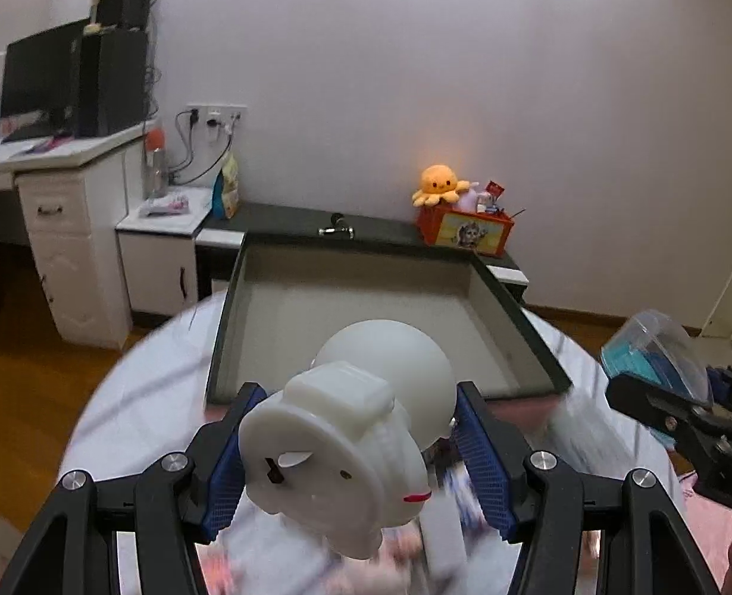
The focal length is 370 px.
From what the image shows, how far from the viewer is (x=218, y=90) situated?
114.0cm

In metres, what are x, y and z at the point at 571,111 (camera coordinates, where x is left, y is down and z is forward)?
(-0.898, -0.800, 1.259)

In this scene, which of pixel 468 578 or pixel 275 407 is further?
pixel 468 578

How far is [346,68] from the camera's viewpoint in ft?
3.77

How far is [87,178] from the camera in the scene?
0.79 m

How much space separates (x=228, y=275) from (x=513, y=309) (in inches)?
40.31

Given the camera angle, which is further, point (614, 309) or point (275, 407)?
point (614, 309)

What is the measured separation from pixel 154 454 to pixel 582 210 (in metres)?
1.86

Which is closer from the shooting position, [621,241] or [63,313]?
[63,313]

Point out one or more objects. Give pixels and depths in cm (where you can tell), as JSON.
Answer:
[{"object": "white toy", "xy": [346, 438], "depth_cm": 6.9}, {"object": "open box", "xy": [363, 312]}]

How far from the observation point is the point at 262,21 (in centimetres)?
101.0

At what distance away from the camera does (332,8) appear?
3.310ft

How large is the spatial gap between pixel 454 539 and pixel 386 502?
5.60 inches

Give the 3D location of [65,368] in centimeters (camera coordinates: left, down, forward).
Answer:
(108.6, 26.2, 97.9)

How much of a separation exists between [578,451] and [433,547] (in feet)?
0.47

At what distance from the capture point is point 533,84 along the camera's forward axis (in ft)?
3.94

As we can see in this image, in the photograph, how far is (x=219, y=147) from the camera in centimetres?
125.0

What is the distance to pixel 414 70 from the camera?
1167mm
